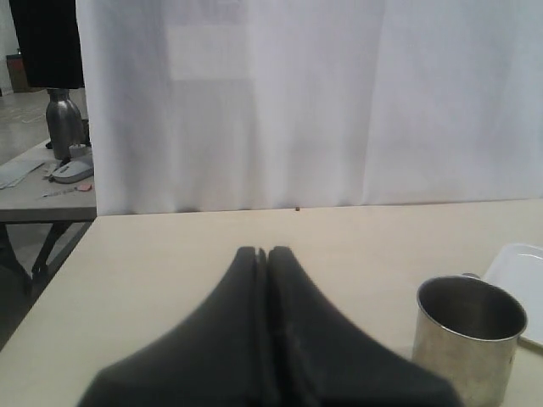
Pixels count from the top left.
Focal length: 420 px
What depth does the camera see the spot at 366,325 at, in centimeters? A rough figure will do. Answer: 44 centimeters
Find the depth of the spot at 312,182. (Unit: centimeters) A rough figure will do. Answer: 69 centimeters
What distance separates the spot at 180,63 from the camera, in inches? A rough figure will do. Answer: 24 inches
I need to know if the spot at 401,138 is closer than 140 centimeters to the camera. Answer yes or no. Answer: yes
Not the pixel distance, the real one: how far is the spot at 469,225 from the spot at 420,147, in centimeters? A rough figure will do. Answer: 14 centimeters
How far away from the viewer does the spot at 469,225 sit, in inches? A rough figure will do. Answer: 25 inches
